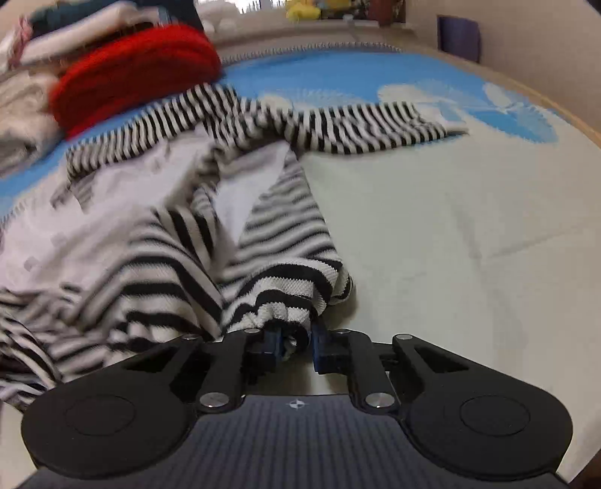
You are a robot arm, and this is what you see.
Say the depth of the point at x=247, y=454. Tell me briefly.
4.1cm, roughly.
What's the camera's distance to the point at x=152, y=258? Tell me briefly.
It's 14.1cm away.
camera to the point at x=229, y=243 distance pls
Tell me briefly.
Looks like 19.6cm.
Is the point at x=428, y=270 nearer the camera than the point at x=260, y=219, or is it the reverse? Tell me briefly.
That would be the point at x=428, y=270.
Compute the depth of the point at x=260, y=85 in camera coordinates. Tell me briefly.
Somewhere near 59.7cm.
